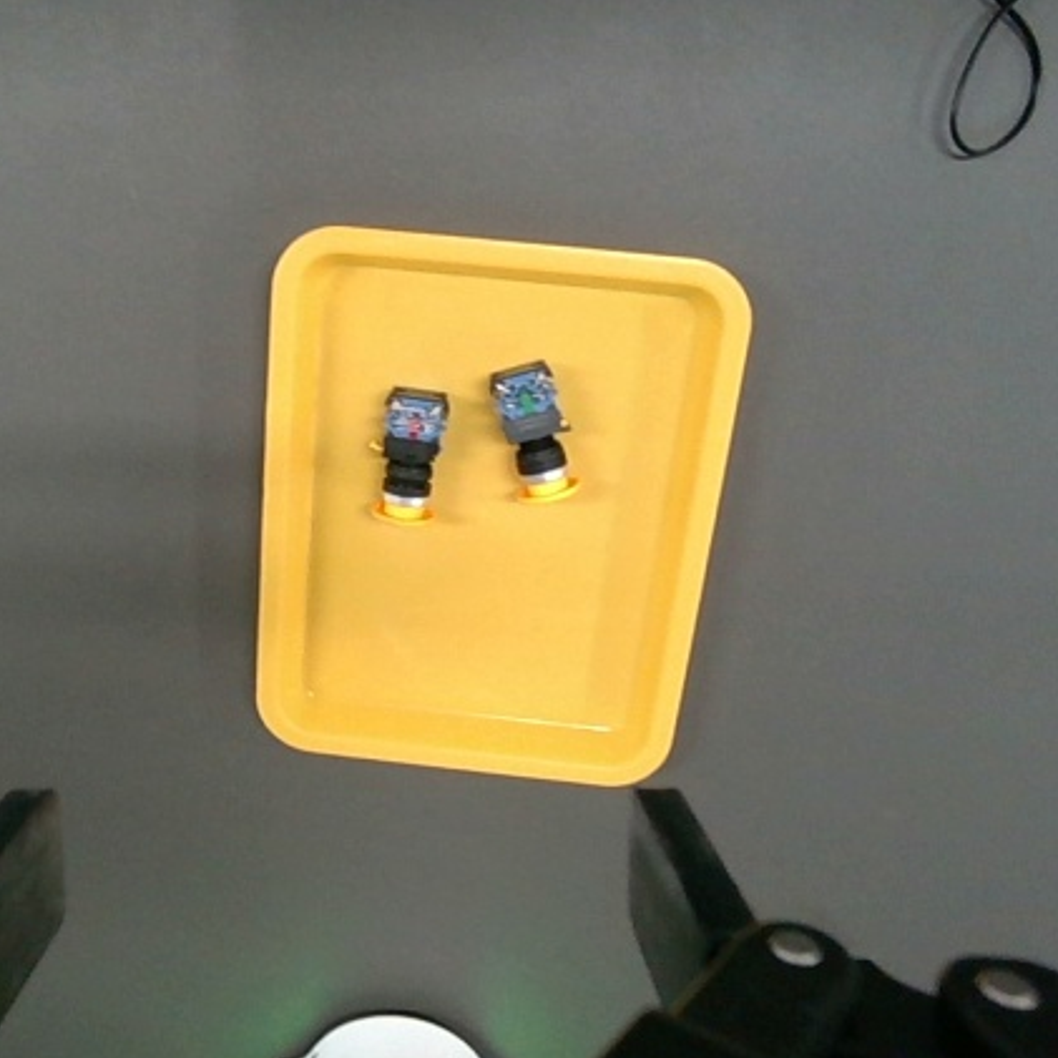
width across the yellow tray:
10.4 inches
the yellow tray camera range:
24.7 inches
